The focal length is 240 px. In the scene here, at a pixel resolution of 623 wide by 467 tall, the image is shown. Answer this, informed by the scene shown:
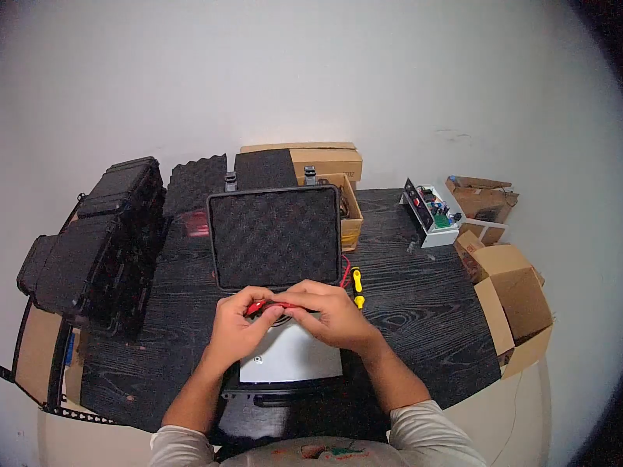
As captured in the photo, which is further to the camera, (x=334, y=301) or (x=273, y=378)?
(x=273, y=378)

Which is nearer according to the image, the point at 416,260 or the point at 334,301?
the point at 334,301

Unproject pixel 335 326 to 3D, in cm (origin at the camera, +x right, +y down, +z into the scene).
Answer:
(3.5, 12.5, 30.5)

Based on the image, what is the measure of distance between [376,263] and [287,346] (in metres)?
0.36

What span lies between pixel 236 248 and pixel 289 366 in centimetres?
26.8

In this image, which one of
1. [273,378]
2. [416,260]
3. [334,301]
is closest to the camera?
[334,301]

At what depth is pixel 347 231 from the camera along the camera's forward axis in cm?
63.8

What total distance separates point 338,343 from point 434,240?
1.772 feet

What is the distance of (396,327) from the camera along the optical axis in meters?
0.55

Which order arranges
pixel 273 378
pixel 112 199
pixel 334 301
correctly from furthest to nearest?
1. pixel 112 199
2. pixel 273 378
3. pixel 334 301

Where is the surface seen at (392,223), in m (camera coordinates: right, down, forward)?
(0.282, -0.033, 0.792)

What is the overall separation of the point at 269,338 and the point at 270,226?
23.1 centimetres

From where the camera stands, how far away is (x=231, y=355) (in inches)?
11.68

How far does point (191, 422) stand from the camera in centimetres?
26.8

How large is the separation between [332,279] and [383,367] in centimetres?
23.2

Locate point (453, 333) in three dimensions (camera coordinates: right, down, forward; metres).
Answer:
(0.399, 0.271, 0.531)

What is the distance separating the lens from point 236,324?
30.1 centimetres

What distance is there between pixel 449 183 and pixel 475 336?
1141 mm

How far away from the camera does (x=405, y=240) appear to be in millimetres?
743

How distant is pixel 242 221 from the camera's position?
1.575ft

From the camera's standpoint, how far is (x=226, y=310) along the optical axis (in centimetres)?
30.3

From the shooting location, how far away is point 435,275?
64.6cm
